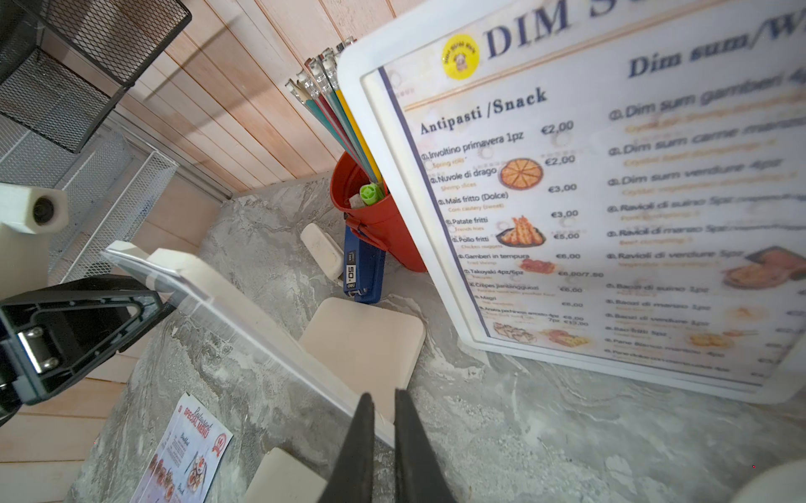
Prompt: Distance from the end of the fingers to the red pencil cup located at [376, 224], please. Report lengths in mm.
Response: 161

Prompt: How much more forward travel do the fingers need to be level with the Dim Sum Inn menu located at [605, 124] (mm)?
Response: 44

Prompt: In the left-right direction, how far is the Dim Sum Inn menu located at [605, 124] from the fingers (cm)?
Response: 7.6 to the right

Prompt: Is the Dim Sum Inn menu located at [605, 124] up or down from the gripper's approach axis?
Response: up

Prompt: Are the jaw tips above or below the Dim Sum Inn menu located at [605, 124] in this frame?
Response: below

